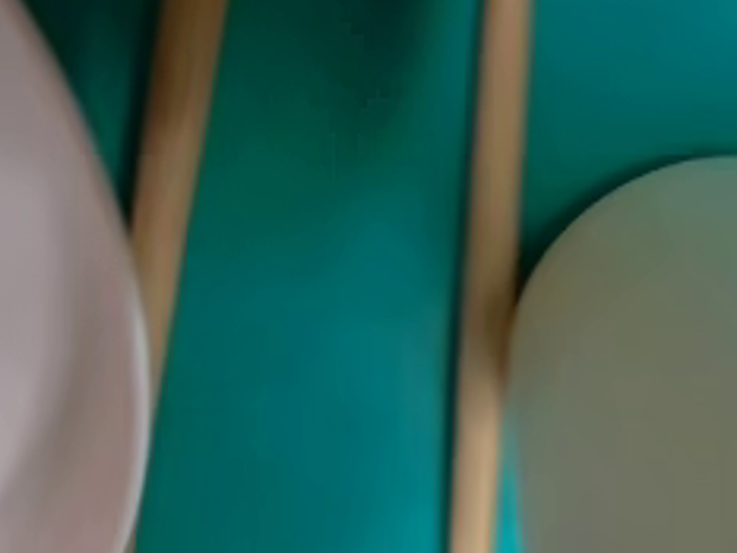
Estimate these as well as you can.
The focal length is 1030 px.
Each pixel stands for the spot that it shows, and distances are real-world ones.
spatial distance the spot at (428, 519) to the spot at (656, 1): 9 centimeters
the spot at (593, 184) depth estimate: 14 centimeters
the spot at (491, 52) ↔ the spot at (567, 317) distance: 3 centimeters
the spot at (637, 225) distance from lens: 13 centimeters
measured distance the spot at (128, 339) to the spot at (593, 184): 6 centimeters
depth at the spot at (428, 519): 17 centimeters
